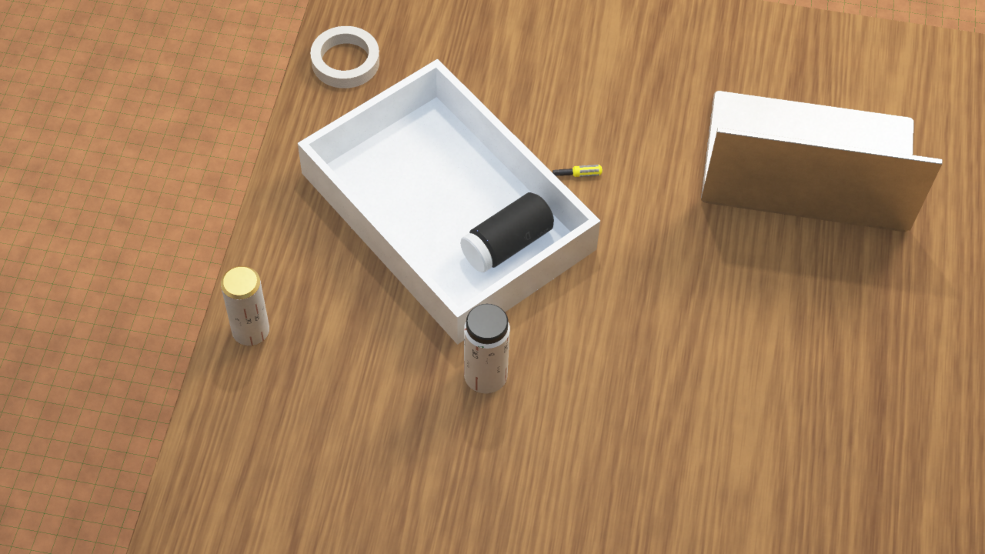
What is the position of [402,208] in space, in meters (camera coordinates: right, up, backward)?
(-0.134, 0.102, -2.413)

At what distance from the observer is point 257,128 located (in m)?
3.57

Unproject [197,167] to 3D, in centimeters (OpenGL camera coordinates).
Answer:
(-63.8, 23.7, -350.7)

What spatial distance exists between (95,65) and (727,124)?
1.73 metres

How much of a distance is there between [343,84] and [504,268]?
1.367ft

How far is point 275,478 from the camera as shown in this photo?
2.18m

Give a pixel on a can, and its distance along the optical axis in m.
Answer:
(245, 305), 2.190 m

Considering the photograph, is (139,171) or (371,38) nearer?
(371,38)

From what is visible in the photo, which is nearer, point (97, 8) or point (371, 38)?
point (371, 38)

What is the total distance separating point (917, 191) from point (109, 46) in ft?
6.76

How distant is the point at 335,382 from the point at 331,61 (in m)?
0.58

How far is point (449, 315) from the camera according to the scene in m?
2.25

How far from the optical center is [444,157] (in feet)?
8.08

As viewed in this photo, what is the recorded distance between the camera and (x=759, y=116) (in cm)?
250.5

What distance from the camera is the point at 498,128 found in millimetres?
2404

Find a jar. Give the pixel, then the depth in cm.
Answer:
[507,231], 231.9 cm

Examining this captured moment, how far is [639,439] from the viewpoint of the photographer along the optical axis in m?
2.22

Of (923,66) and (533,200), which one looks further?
(923,66)

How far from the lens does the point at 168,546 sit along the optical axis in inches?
83.52
